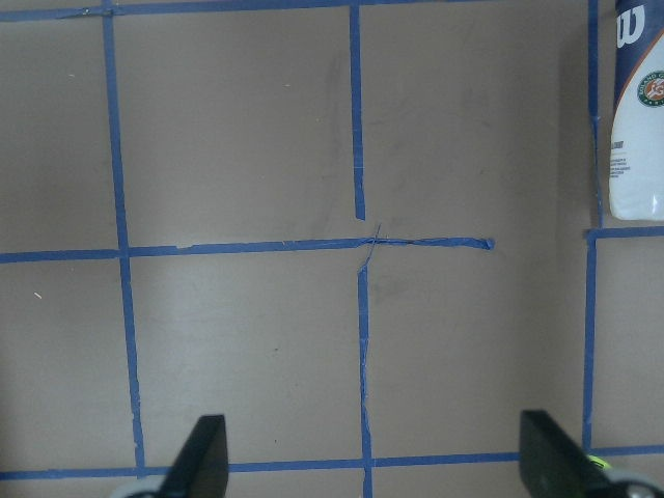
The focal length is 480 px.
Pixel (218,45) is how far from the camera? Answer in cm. Approx. 47.3 centimetres
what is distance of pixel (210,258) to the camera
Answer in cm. Approx. 49.8 centimetres
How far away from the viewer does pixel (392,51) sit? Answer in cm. Approx. 47.5 centimetres
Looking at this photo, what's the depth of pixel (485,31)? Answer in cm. Approx. 47.4 centimetres
